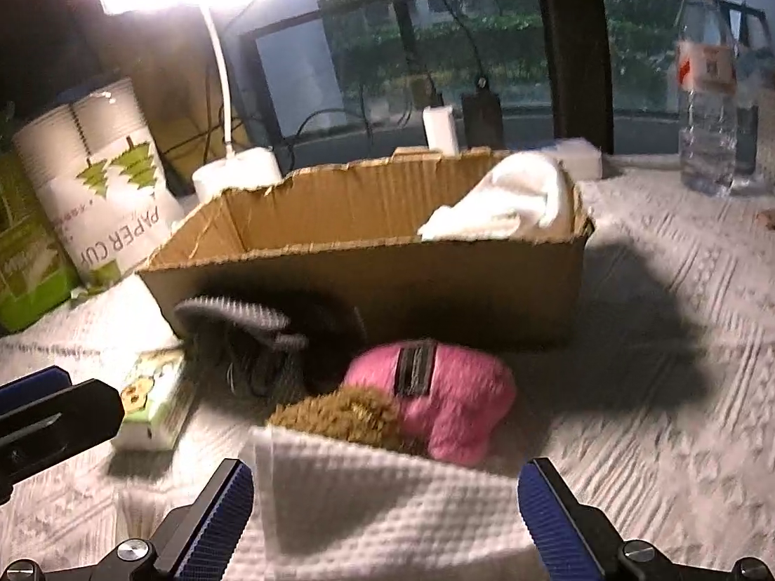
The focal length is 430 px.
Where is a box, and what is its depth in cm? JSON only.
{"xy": [335, 231], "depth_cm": 32.5}
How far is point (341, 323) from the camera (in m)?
0.229
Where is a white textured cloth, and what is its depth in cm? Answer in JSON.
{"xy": [744, 396], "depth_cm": 15.4}
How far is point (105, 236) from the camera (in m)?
0.372
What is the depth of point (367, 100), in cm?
53.7
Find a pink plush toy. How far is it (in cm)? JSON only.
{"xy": [452, 392], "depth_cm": 16.7}
